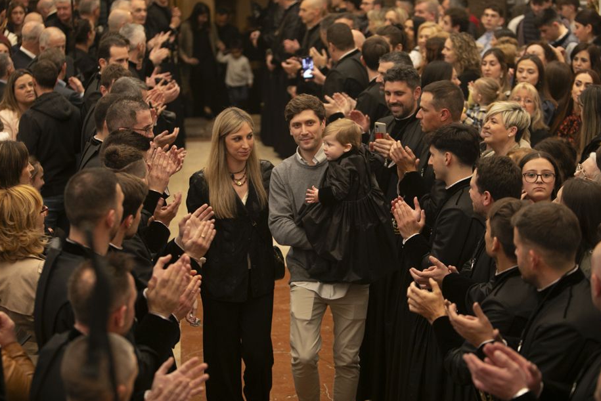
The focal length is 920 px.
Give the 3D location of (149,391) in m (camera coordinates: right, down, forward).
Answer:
(-0.57, 0.72, 3.46)

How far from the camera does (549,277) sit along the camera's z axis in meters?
3.67

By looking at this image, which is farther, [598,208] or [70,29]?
[70,29]

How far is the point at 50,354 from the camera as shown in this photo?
10.9 ft

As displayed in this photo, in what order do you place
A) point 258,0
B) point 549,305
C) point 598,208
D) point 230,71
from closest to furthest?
point 549,305 < point 598,208 < point 230,71 < point 258,0

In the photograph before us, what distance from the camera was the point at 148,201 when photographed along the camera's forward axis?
5423mm

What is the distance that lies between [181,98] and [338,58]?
545cm

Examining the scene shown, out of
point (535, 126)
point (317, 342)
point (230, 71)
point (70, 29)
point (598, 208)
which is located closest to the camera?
point (598, 208)

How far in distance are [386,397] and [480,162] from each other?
1.85 meters

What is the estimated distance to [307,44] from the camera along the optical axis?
1155cm

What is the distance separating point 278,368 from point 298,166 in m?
1.80

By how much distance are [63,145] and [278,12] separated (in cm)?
640

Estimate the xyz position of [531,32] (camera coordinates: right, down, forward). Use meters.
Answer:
(3.21, -2.34, 12.75)

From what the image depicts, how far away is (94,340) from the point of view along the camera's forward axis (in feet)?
8.83

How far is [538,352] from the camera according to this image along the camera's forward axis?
140 inches

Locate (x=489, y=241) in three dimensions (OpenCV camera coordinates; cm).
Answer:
(84, 18, 409)

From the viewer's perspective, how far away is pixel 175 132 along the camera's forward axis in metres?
6.26

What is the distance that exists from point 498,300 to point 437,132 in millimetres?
1529

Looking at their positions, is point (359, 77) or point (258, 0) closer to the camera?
point (359, 77)

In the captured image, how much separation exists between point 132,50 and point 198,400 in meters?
4.37

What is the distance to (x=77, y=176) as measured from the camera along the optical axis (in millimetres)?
3936

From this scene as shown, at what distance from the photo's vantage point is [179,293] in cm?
399
